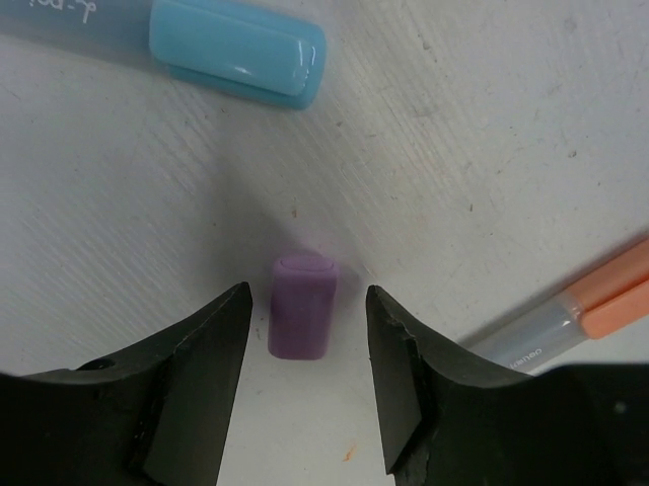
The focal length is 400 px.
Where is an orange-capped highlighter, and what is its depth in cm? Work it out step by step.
Pixel: (606, 301)
Edge pixels: (559, 294), (586, 338)
Size in the image = sqrt((586 - 559)**2 + (338 - 294)**2) = 52 px
Real size ~ 1.9 cm
Distance from the camera = focal length * real size / size in the image = 400 * 1.9 / 52 = 14.6 cm
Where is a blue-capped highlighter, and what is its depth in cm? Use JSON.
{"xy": [241, 50], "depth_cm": 10.2}
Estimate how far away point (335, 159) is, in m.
0.132
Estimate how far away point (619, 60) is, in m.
0.122
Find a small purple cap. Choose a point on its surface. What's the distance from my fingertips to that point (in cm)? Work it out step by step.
Where the fingertips would meet: at (307, 293), depth ~ 14.9 cm
Small purple cap: at (305, 280), depth ~ 13.8 cm
Ahead = object depth - fingertip depth = 13.8 - 14.9 = -1.1 cm
Right of the fingertips ~ 0.0 cm
Down from the fingertips ~ -0.5 cm
Total distance = sqrt(ahead**2 + right**2 + down**2) = sqrt((-1.1)**2 + 0.0**2 + (-0.5)**2) = 1.2 cm
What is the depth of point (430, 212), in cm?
14.3
